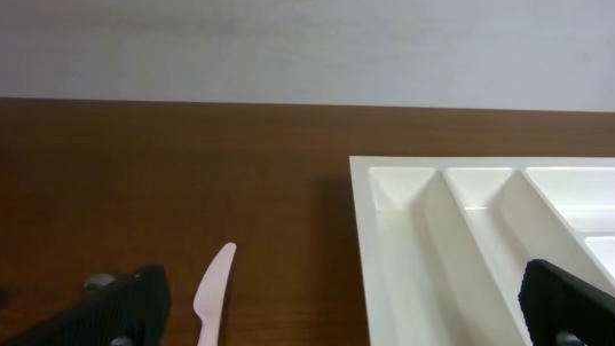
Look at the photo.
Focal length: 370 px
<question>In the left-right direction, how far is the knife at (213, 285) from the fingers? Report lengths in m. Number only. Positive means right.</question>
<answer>-0.106</answer>
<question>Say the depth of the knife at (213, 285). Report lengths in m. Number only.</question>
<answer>0.291</answer>
